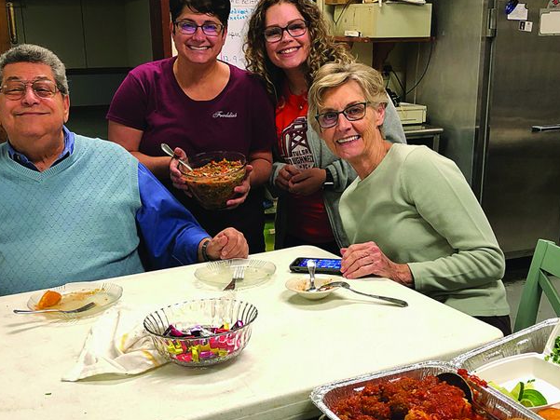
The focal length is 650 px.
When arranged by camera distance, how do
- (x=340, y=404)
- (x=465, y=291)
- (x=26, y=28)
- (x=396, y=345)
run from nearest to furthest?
(x=340, y=404)
(x=396, y=345)
(x=465, y=291)
(x=26, y=28)

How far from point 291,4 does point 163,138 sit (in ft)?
2.35

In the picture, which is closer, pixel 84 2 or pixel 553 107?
pixel 553 107

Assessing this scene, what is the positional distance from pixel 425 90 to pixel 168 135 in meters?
2.75

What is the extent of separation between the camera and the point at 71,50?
683 centimetres

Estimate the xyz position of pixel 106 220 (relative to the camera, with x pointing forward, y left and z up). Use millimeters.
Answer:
(2038, 543, -33)

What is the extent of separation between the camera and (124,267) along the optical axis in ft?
6.81

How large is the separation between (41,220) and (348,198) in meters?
0.98

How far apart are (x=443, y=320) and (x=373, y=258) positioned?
373 mm

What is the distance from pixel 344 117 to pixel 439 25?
114 inches

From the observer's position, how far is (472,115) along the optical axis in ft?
14.3

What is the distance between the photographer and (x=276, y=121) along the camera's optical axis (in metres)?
2.73

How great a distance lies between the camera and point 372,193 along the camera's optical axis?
206 cm

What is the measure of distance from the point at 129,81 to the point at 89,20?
15.4 ft

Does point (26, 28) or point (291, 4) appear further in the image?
point (26, 28)

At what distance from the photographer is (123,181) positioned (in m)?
2.10

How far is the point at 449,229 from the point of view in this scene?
190 cm

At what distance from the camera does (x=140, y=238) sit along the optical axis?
7.18ft

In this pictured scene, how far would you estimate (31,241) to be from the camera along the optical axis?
77.2 inches

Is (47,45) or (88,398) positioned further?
(47,45)

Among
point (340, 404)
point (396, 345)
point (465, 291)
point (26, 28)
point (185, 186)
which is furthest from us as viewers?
point (26, 28)

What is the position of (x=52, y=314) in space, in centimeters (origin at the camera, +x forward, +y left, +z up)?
(162, 57, -26)

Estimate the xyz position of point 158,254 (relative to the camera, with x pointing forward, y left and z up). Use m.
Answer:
(2.16, 0.40, -0.15)
